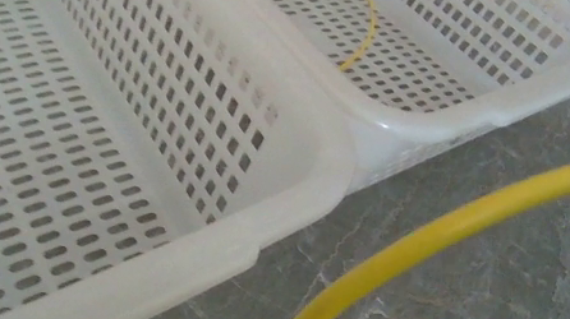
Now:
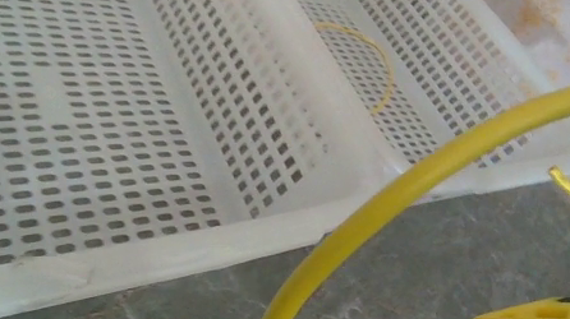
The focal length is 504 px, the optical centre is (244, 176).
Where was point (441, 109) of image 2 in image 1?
[447, 32]
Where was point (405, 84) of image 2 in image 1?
[396, 14]
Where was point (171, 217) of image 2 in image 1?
[104, 253]
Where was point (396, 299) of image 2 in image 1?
[432, 285]
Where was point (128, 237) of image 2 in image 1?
[45, 293]
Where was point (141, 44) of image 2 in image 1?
[49, 46]
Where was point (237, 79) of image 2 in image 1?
[153, 56]
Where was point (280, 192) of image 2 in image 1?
[231, 188]
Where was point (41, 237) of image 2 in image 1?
out of view
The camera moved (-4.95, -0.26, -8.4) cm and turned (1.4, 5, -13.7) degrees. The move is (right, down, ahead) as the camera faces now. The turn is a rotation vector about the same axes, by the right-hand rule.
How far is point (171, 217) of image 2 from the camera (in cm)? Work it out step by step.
Same point in image 1: (104, 253)
Lens distortion: small
With the camera's turn undone = (104, 253) rotated by (-1.4, -5, 13.7) degrees = (39, 226)
Disparity in x = 39 - 171 = -132 px
Pixels from centre = 39 - 244 = -205 px
Depth = (focal length * move right - pixels from centre * move ahead) / disparity = (504 * (-4.95) - (-205) * (-8.4)) / (-132) = (-2494.8 - 1722) / (-132) = -4216.8 / (-132) = 31.9 cm
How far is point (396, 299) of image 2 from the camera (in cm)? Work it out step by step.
Same point in image 1: (432, 285)
Lens distortion: small
With the camera's turn undone = (432, 285) rotated by (-1.4, -5, 13.7) degrees = (353, 330)
Disparity in x = 353 - 396 = -43 px
Pixels from centre = 353 - 244 = 109 px
Depth = (focal length * move right - pixels from centre * move ahead) / disparity = (504 * (-4.95) - 109 * (-8.4)) / (-43) = (-2494.8 - (-915.6)) / (-43) = -1579.2 / (-43) = 36.7 cm
